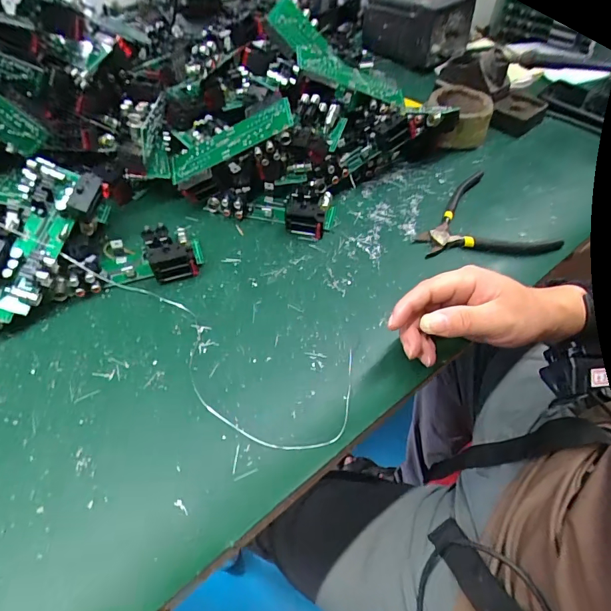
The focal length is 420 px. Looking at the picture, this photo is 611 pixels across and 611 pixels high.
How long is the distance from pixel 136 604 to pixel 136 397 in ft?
0.465

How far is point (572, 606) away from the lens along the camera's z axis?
28.9 cm

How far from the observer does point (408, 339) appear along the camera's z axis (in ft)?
1.086

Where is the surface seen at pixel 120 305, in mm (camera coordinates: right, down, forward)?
(-173, 0, 395)

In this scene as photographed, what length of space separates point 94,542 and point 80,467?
2.13 inches

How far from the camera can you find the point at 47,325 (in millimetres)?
379

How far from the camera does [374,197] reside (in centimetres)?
49.3

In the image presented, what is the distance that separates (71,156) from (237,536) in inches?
17.28

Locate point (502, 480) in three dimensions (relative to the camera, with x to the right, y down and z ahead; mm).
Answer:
(209, 186, 447)

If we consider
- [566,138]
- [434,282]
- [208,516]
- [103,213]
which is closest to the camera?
[208,516]

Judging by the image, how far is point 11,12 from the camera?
16.03 inches

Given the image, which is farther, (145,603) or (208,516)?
(208,516)

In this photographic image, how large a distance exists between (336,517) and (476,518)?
0.559 ft

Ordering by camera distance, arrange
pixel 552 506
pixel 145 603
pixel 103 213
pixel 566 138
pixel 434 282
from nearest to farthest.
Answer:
pixel 145 603 → pixel 434 282 → pixel 552 506 → pixel 103 213 → pixel 566 138

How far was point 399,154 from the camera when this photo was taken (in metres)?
0.514

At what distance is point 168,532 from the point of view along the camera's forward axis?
28.1cm

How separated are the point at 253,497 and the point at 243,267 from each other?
0.219 m

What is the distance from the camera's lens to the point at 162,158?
1.566 ft

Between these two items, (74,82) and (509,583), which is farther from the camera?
(74,82)

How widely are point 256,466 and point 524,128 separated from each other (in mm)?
558

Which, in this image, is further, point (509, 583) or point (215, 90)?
point (215, 90)

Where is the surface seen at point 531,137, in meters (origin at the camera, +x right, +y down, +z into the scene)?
(0.304, -0.226, 0.566)

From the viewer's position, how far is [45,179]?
0.394m
